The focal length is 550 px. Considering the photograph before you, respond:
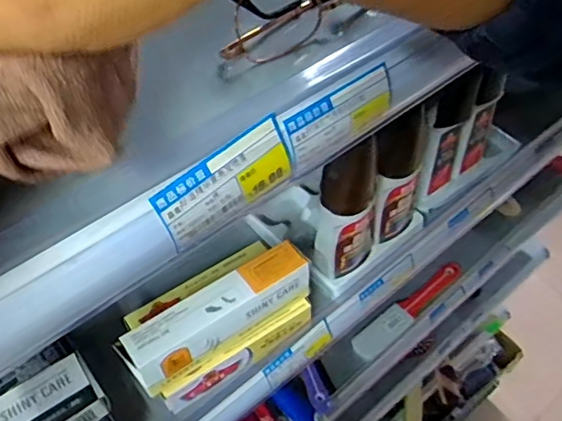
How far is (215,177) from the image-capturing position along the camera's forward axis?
243mm

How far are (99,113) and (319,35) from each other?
0.149 m

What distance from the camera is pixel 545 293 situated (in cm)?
161.9

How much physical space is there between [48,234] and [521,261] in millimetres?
992

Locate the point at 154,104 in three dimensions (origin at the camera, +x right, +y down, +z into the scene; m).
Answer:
(-0.059, -0.049, 0.256)

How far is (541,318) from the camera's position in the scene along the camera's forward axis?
64.10 inches

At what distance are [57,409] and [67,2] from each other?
29.4cm

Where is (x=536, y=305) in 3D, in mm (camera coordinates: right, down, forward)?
(742, 278, 1628)

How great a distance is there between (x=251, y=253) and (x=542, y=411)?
1276 mm

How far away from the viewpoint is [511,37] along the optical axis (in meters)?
0.198

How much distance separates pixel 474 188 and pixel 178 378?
336 millimetres

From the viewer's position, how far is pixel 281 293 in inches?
15.97

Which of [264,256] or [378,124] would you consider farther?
[264,256]

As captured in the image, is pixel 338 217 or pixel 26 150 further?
pixel 338 217

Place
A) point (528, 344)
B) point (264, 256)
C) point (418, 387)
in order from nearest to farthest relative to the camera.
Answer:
1. point (264, 256)
2. point (418, 387)
3. point (528, 344)

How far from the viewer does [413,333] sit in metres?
0.721

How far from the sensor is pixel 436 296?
0.743 metres

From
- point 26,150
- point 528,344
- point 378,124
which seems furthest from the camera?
point 528,344

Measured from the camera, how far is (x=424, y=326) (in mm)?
728

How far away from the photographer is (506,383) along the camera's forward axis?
4.790 ft

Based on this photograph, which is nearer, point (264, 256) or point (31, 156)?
point (31, 156)

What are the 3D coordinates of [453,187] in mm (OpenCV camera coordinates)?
(165, -22, 532)

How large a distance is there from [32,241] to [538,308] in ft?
5.457
